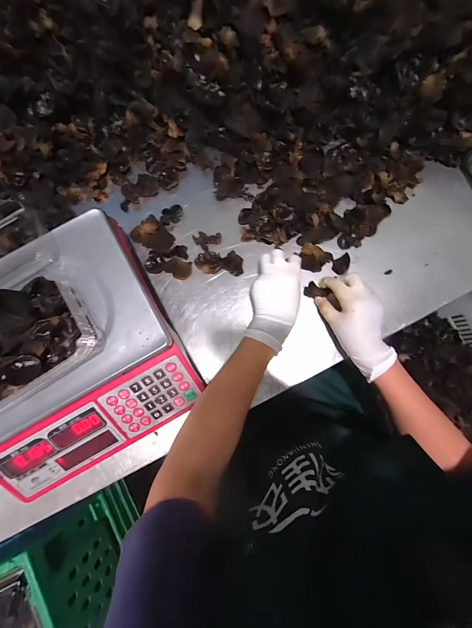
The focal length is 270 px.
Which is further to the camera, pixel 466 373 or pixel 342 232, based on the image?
pixel 466 373

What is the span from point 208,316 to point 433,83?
1.636 feet

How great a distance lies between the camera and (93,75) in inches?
16.80

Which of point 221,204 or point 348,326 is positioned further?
point 221,204

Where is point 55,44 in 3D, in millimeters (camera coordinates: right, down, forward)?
(-266, -397, 392)

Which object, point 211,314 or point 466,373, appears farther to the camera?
point 466,373

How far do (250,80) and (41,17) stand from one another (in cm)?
30.2

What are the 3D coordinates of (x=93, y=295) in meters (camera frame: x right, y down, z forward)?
(-0.188, -0.024, 0.351)

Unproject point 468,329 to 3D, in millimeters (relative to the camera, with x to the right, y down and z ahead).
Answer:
(650, 43, 745)

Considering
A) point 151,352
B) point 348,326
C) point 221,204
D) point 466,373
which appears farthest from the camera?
point 466,373

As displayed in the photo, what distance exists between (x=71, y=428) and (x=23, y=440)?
5.9 centimetres

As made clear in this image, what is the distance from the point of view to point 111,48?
402 millimetres

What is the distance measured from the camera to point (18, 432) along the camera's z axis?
1.132 feet

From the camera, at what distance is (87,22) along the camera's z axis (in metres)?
0.385

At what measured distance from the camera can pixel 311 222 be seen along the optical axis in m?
0.431

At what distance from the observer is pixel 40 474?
370 mm

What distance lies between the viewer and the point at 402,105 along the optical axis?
1.429ft

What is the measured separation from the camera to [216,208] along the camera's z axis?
492 millimetres

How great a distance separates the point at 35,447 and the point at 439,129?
0.786 m

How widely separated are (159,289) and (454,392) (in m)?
0.781

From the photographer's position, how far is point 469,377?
2.309 feet

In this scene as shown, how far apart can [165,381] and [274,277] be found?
215 millimetres

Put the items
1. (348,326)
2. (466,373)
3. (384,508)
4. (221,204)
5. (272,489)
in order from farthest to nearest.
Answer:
1. (466,373)
2. (221,204)
3. (348,326)
4. (272,489)
5. (384,508)
